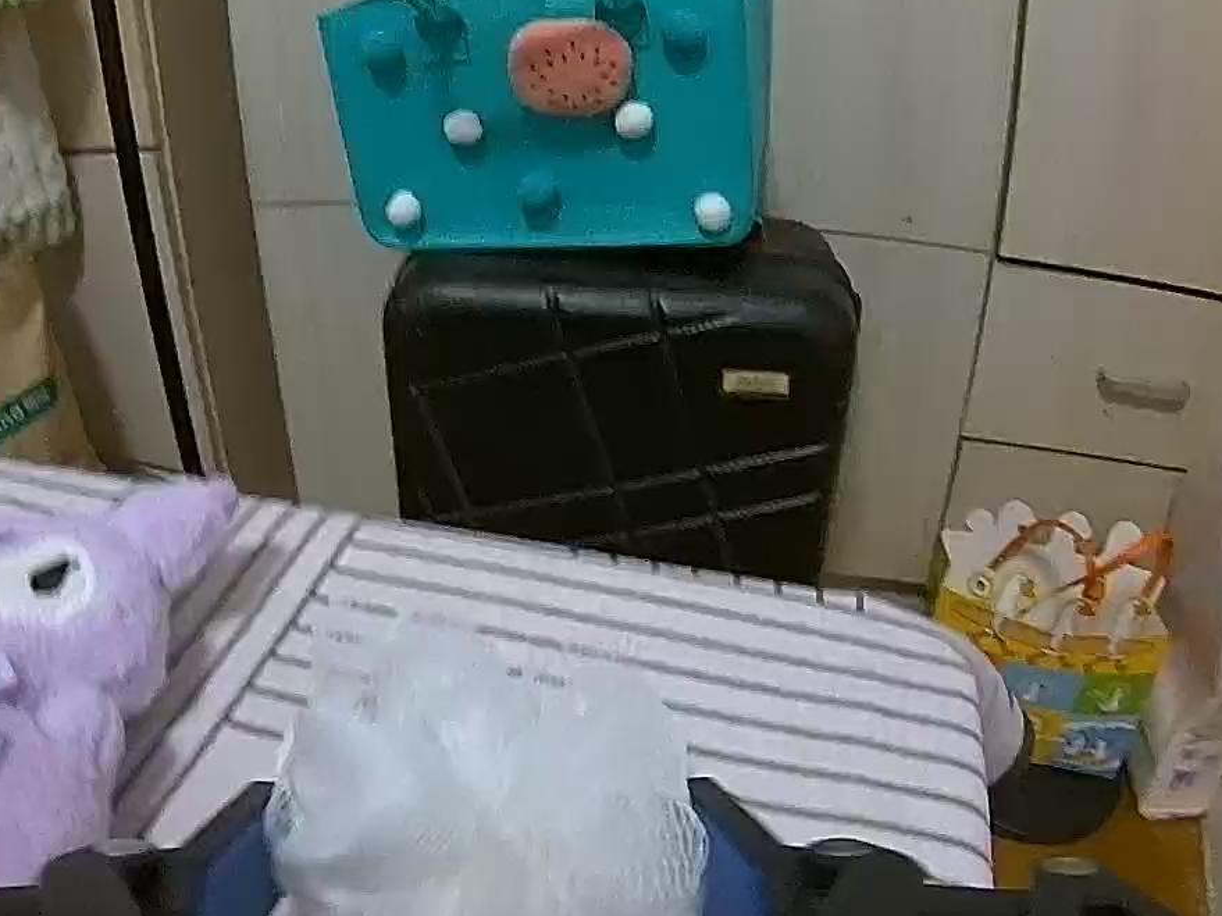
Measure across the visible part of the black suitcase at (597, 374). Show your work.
Real span ≈ 34.1 cm
Edge pixels: (386, 347), (846, 407)
Apparent span = √((846 - 386)² + (407 - 347)²) = 464 px
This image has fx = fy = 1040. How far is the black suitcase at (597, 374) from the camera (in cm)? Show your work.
Distance from the camera = focal length · real span / apparent span = 1040 · 34.1 / 464 = 76.4 cm
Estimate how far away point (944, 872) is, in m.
0.172
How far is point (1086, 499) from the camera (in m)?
0.914
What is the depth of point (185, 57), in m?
1.036
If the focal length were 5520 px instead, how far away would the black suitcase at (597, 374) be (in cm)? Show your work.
Distance from the camera = focal length · real span / apparent span = 5520 · 34.1 / 464 = 405.7 cm
